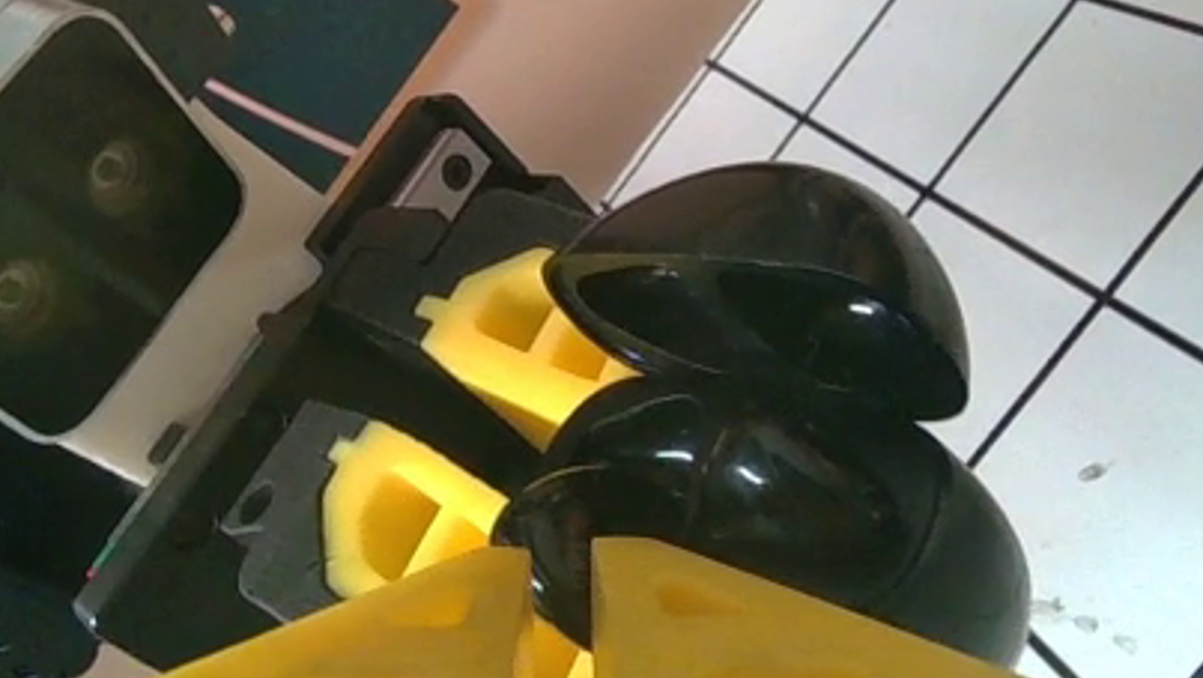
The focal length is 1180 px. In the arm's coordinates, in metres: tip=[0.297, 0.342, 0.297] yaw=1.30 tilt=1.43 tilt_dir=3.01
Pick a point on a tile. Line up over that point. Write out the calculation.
Tile: pixel (1162, 491)
Going straight down, the gripper lands at: (574, 610)
Error right in the image ≈ -0.023 m (measured in the arm's xy plane; from this camera angle, the point appears right of the landing spot)
Error up in the image ≈ 0.163 m
Image right, in the arm's axes = (cos(yaw), sin(yaw)) = (cos(1.30), sin(1.30)) = (0.267, 0.964)
Image up, in the arm's axes = (-sin(yaw), cos(yaw)) = (-0.964, 0.267)
Move = error right × image right + error up × image up = -0.023 × (0.267, 0.964) + 0.163 × (-0.964, 0.267) = (-0.163, 0.021) m
New position = tip + move = (0.297, 0.342) + (-0.163, 0.021) = (0.134, 0.363) m
Distance to move = √((-0.163)² + 0.021²) = 0.164 m
Lined up before the move (within 0.02 m)? 0.164 ≥ 0.02, so no
